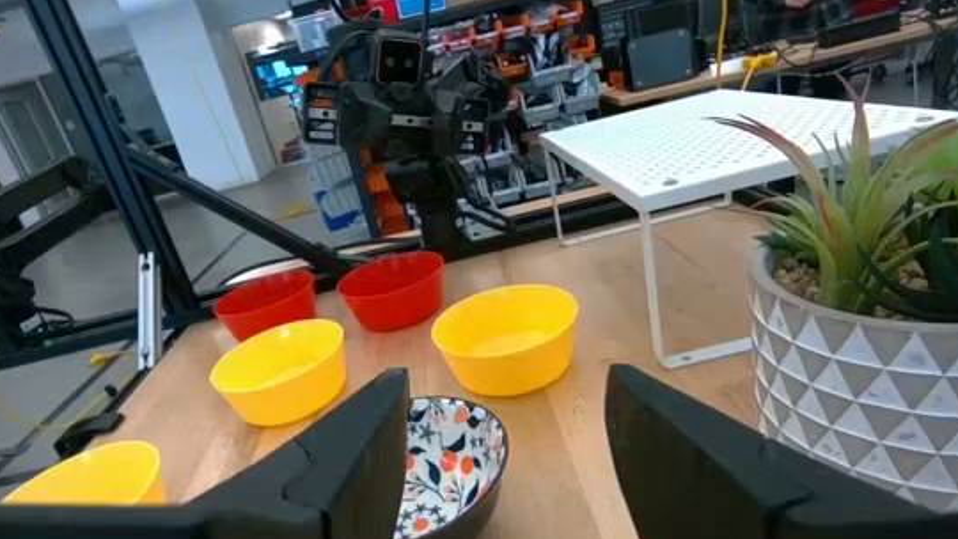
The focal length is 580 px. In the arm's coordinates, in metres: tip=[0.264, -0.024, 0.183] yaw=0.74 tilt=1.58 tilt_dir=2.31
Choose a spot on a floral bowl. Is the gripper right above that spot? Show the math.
Floral bowl: pixel (446, 465)
Where the gripper would land: below the picture
Offset right in the picture ≈ -0.050 m
Offset up in the picture ≈ 0.191 m
Picture right, in the arm's axes = (cos(yaw), sin(yaw)) = (cos(0.74), sin(0.74)) = (0.738, 0.674)
Picture up, in the arm's axes = (-sin(yaw), cos(yaw)) = (-0.674, 0.738)
Move = offset right × picture right + offset up × picture up = -0.050 × (0.738, 0.674) + 0.191 × (-0.674, 0.738) = (-0.166, 0.107) m
Goal = tip + move = (0.264, -0.024) + (-0.166, 0.107) = (0.098, 0.083) m
Length of the move = √((-0.166)² + 0.107²) = 0.197 m
Lined up (within 0.02 m)? 0.197 ≥ 0.02, so no
